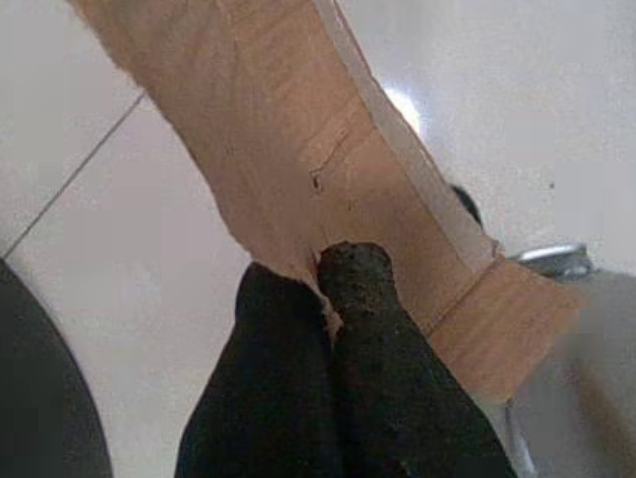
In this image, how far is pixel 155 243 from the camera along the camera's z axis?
23.49 inches

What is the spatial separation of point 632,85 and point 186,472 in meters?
0.576

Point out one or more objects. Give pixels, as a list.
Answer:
- torn brown cardboard strip [260, 99]

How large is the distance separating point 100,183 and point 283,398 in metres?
0.568

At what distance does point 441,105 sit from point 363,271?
490mm

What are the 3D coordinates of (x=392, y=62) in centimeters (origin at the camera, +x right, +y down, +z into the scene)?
(6.4, -15.3, 54.9)

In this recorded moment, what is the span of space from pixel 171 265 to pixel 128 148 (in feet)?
0.391

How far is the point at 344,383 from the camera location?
0.067 metres

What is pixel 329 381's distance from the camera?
6.8cm

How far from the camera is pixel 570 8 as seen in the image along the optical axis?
538 mm

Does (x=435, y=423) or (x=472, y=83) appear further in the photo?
(x=472, y=83)

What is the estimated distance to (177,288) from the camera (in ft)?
1.972

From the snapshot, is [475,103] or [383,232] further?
[475,103]

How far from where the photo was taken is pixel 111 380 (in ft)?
2.057

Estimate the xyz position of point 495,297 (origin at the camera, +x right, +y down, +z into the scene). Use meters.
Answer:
(0.037, 0.012, 0.136)

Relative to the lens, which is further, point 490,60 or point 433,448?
point 490,60

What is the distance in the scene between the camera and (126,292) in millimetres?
608

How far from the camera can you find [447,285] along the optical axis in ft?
0.449
